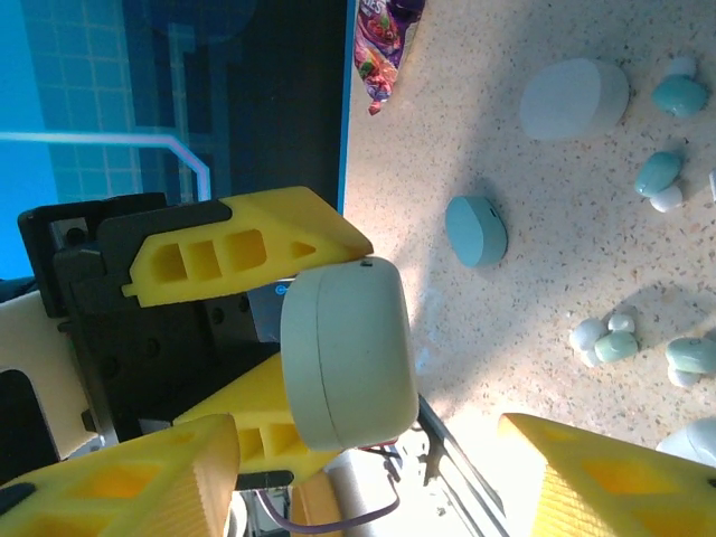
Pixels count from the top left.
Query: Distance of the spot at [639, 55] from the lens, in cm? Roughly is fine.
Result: Approximately 22 centimeters.
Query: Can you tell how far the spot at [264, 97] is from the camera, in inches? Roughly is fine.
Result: 26 inches.
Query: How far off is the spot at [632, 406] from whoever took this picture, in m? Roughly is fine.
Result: The camera is 0.23 meters from the spot at [632, 406].
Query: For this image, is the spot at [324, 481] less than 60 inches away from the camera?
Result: Yes.
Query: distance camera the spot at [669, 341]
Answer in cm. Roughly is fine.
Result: Its depth is about 21 centimeters.
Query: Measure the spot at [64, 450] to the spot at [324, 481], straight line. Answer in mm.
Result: It comes to 788 millimeters.
